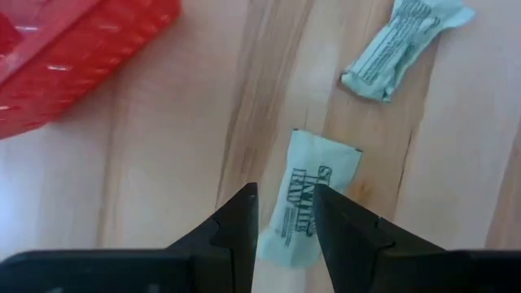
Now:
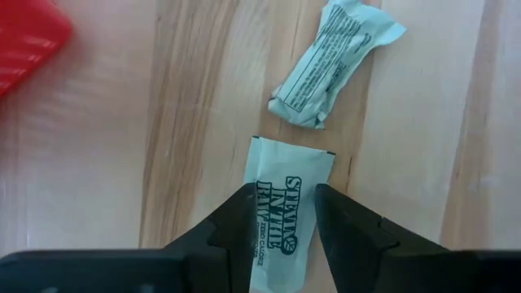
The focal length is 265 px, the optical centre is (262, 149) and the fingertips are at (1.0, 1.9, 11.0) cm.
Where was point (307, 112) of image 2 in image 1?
[377, 85]
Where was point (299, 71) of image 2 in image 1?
[374, 47]
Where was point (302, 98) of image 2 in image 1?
[374, 72]
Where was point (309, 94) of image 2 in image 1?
[381, 69]
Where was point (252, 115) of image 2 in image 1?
[324, 90]
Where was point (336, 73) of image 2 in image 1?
[406, 52]
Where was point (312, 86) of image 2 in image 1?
[383, 62]
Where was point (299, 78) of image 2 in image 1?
[373, 54]
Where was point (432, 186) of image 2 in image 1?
[488, 166]
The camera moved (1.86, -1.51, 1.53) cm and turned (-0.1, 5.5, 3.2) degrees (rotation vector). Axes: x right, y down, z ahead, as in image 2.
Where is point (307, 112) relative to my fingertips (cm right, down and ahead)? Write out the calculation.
Match in image 1: (377, 85)
Lens distortion: small
Without the rotation = (377, 85) rotated by (0.1, -5.5, -3.2) degrees = (344, 81)
Shift in x = 344 - 307 = 37 px
Pixels from centre = 344 - 262 = 82 px
Depth = (focal length * move right - pixels from centre * move ahead) / shift = (265 * 1.86 - 82 * 1.53) / 37 = (492.9 - 125.46) / 37 = 367.44 / 37 = 9.9 cm
Right of the camera = (x - centre x) * depth / focal length = (307 - 262) * 9.9 / 265 = 1.7 cm
Down from the camera = (y - centre y) * depth / focal length = (112 - 149) * 9.9 / 265 = -1.4 cm
From the fingertips = (right, down, depth) - fingertips = (1.7, -1.4, 9.9) - (1.0, 1.9, 11.0) = (0.7, -3.3, -1.1) cm
Between the fingers? no
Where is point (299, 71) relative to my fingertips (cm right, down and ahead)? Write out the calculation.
Match in image 1: (374, 47)
Lens distortion: small
Without the rotation = (374, 47) rotated by (0.1, -5.5, -3.2) degrees = (340, 45)
Shift in x = 340 - 299 = 41 px
Pixels from centre = 340 - 262 = 78 px
Depth = (focal length * move right - pixels from centre * move ahead) / shift = (265 * 1.86 - 78 * 1.53) / 41 = (492.9 - 119.34) / 41 = 373.56 / 41 = 9.1 cm
Right of the camera = (x - centre x) * depth / focal length = (299 - 262) * 9.1 / 265 = 1.3 cm
Down from the camera = (y - centre y) * depth / focal length = (71 - 149) * 9.1 / 265 = -2.7 cm
From the fingertips = (right, down, depth) - fingertips = (1.3, -2.7, 9.1) - (1.0, 1.9, 11.0) = (0.3, -4.6, -1.9) cm
Between the fingers? no
